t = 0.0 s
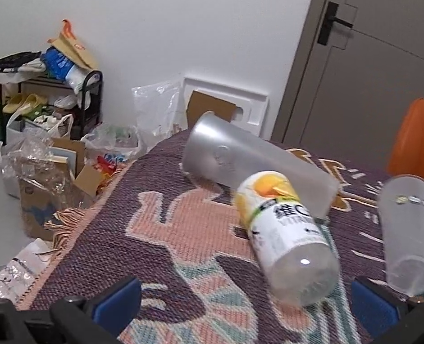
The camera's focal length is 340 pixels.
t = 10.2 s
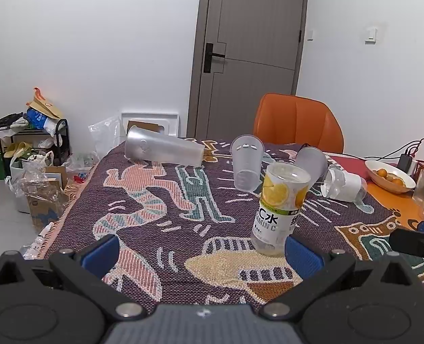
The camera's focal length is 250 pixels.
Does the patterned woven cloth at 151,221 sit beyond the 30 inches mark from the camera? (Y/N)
N
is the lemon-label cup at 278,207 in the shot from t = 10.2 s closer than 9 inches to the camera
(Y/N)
N
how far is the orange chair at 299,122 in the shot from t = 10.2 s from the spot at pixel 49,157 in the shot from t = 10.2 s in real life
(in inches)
Roughly 63.7 inches in a straight line.
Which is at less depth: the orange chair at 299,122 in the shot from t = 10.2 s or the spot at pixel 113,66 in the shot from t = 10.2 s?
The closer one is the orange chair at 299,122 in the shot from t = 10.2 s.
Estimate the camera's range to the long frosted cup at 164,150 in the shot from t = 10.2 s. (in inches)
22.9 inches.
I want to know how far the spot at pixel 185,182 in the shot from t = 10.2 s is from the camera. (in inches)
Roughly 20.7 inches.
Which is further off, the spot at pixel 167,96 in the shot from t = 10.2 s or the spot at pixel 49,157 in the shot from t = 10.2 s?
I think the spot at pixel 167,96 in the shot from t = 10.2 s.
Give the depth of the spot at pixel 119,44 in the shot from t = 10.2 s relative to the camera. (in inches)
Estimated at 63.1 inches.
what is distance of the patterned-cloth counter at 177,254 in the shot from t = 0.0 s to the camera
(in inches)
The patterned-cloth counter at 177,254 in the shot from t = 0.0 s sits about 11.6 inches away.
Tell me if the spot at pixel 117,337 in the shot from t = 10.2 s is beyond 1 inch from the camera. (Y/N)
Y
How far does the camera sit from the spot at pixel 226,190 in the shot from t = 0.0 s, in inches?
16.6 inches from the camera.
